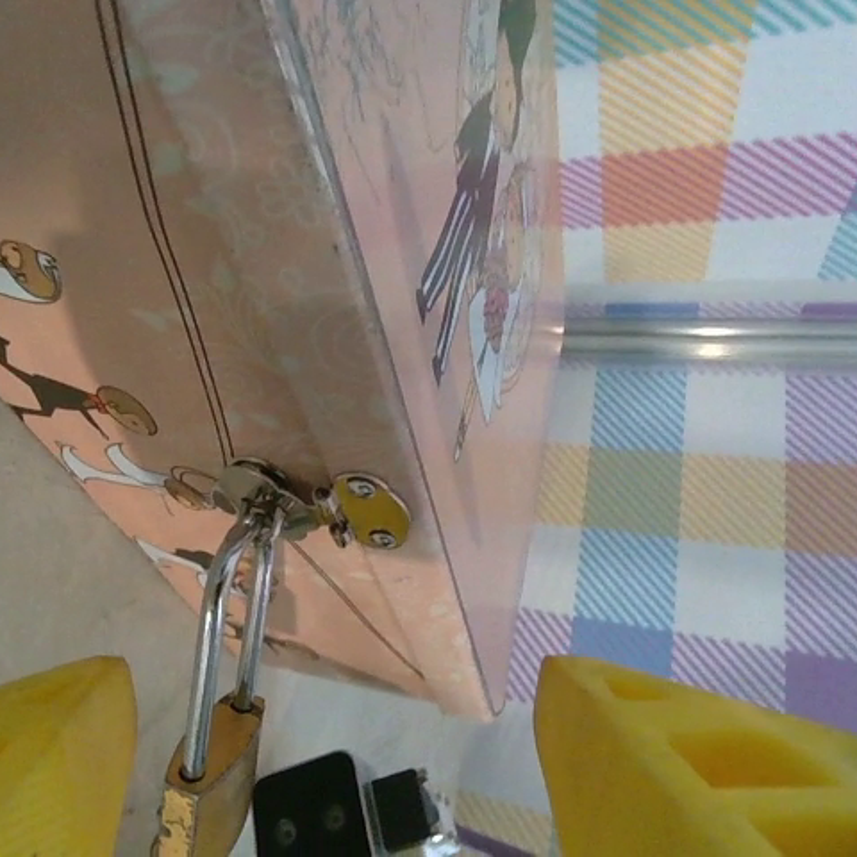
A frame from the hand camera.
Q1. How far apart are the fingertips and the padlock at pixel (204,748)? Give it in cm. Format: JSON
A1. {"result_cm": 3.5}

